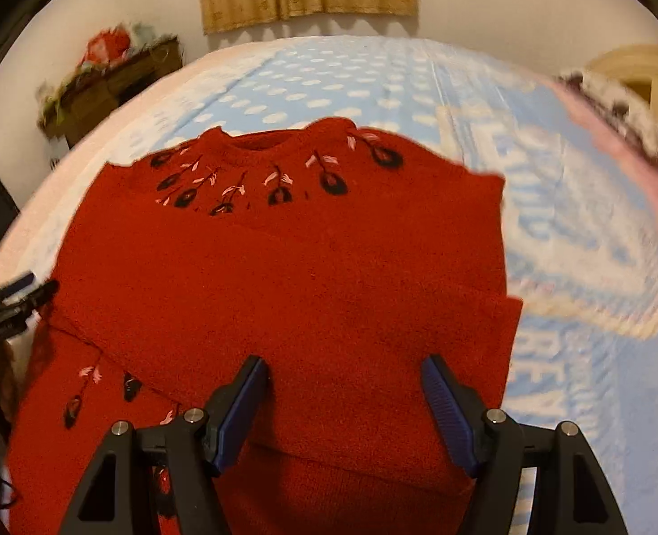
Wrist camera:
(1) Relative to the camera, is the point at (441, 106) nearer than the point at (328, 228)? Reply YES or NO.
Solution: NO
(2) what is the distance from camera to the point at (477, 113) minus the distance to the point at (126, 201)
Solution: Around 0.071 metres
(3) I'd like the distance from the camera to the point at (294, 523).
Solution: Around 0.077 metres
